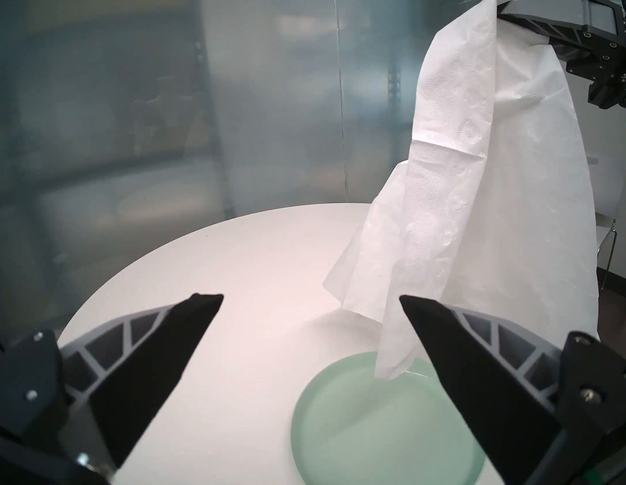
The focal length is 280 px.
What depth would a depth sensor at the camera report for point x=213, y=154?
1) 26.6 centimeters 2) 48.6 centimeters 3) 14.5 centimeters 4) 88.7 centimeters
4
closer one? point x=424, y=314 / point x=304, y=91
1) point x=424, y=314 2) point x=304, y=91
1
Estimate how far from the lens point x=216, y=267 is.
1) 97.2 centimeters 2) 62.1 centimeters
2
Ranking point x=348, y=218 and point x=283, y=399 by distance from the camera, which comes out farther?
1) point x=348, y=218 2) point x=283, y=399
1
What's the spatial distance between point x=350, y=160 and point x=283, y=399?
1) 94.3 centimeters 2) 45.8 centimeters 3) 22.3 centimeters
1
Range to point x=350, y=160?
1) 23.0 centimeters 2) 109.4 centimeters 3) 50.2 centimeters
2
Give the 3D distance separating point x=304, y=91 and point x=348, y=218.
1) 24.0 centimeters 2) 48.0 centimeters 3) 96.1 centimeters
2
